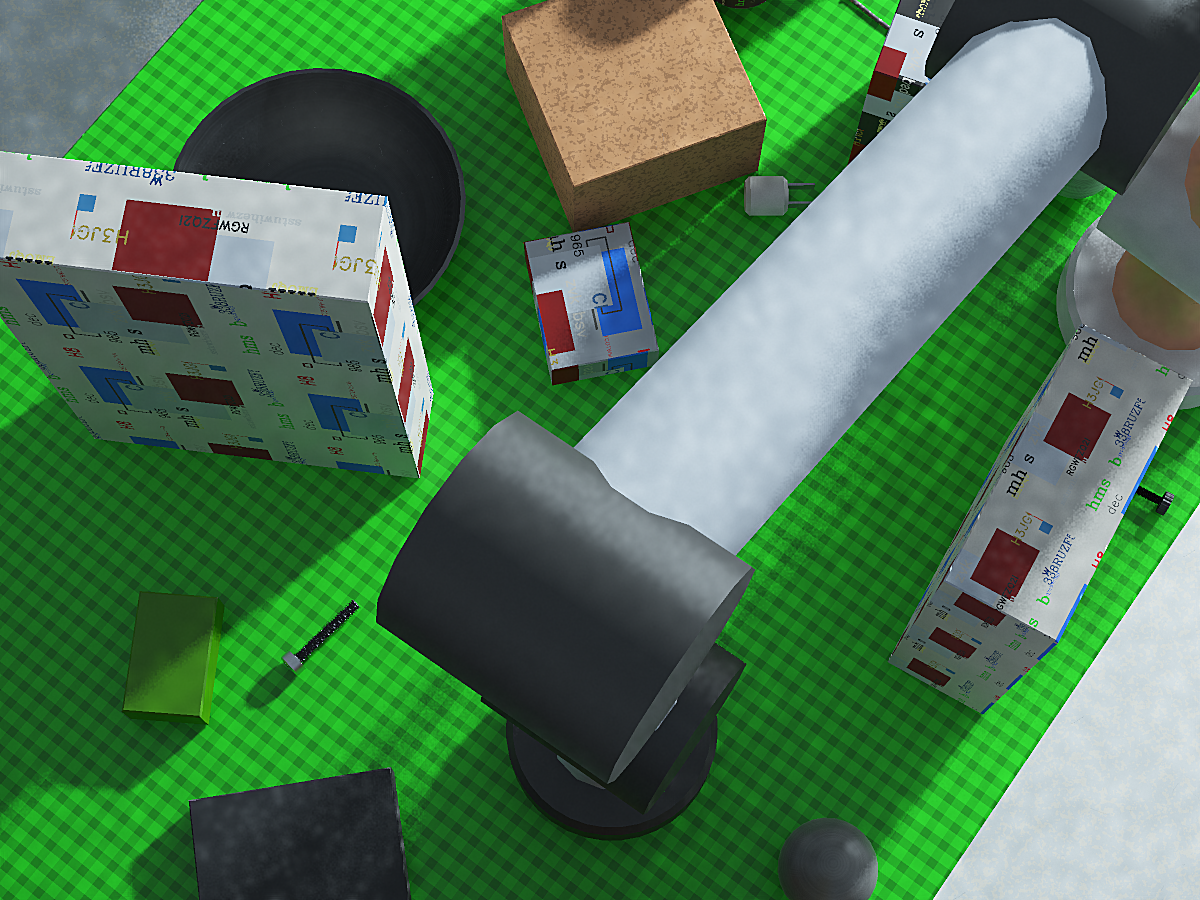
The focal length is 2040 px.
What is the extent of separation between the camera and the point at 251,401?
45.24 inches

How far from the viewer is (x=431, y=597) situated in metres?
0.702

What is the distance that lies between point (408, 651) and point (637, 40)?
15.76 inches

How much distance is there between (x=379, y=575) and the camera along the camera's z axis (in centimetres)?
124.0

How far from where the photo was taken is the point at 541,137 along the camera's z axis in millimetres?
1290

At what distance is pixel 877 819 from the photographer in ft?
3.928

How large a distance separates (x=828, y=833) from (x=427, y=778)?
0.781ft

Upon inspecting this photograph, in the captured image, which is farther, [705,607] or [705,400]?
[705,400]

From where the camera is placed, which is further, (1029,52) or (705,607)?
(1029,52)

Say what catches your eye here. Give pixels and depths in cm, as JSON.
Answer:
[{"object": "block", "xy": [173, 658], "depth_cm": 119.9}, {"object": "charger", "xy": [771, 195], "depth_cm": 129.0}]

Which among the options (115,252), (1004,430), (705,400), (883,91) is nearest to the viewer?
(705,400)

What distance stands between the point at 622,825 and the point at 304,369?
1.039 feet

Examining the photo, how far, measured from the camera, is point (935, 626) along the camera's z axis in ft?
3.625

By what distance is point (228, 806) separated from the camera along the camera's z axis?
3.863 feet

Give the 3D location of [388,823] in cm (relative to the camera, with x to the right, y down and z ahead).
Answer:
(-12.2, 21.5, 117.5)

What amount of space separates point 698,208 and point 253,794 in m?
0.460

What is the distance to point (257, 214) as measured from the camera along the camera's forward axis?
0.987 m

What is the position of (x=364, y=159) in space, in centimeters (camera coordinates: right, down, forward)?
(-15.1, -18.7, 131.4)
